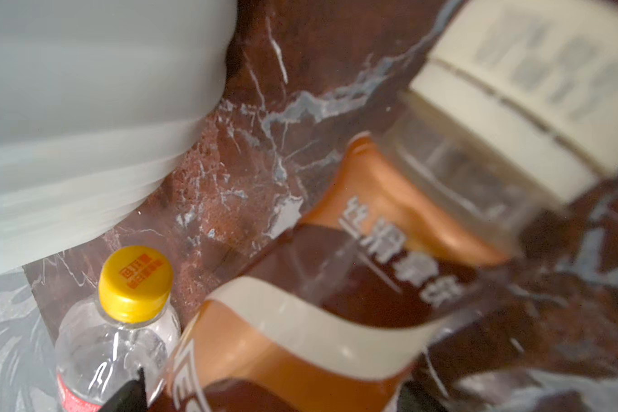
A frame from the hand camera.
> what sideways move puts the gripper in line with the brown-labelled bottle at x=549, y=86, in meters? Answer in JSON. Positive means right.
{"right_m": 0.040}
